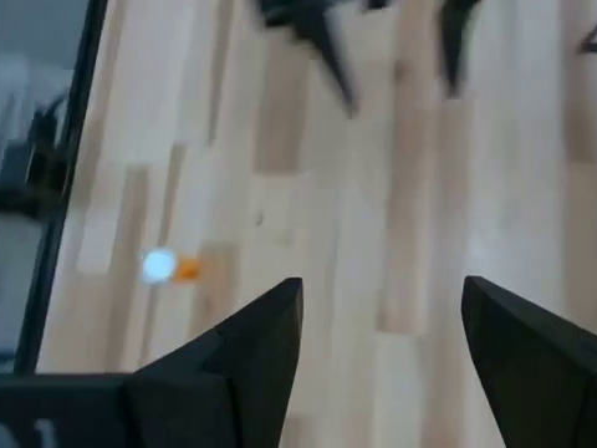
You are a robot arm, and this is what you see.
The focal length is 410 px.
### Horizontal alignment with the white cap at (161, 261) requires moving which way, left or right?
Left

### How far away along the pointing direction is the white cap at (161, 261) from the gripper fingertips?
20.3cm

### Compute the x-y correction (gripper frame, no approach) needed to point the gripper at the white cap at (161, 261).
16.4cm left, then 8.8cm down

